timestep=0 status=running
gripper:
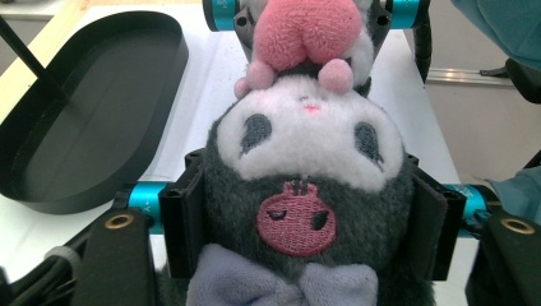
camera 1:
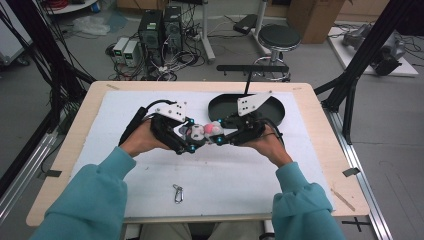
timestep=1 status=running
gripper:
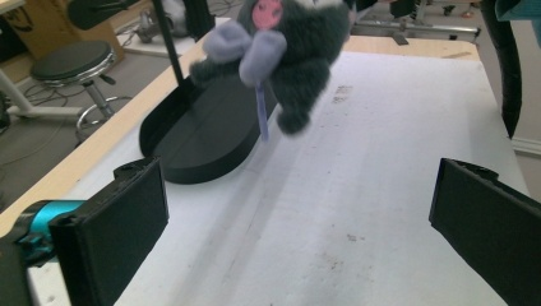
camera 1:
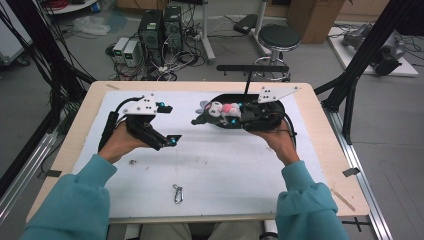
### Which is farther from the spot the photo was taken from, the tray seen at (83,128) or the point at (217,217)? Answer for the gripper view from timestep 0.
the tray seen at (83,128)

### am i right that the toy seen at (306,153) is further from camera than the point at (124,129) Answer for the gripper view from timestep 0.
no

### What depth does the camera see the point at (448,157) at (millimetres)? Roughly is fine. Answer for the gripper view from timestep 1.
about 323 mm

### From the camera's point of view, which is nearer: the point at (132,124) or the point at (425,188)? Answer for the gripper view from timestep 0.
the point at (425,188)

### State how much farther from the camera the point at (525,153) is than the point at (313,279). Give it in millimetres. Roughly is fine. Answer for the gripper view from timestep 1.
about 865 mm

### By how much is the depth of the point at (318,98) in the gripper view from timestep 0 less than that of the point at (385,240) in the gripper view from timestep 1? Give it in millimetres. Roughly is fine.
195 mm

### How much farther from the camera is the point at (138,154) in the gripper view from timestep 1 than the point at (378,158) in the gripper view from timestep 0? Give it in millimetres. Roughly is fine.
314 mm

